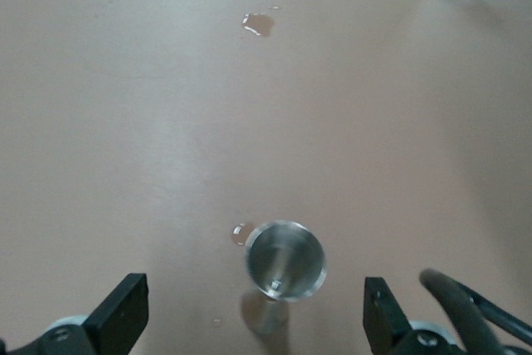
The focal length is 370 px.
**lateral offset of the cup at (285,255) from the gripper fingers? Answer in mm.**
15 mm right

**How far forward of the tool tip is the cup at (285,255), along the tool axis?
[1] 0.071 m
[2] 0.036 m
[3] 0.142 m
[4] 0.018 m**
1

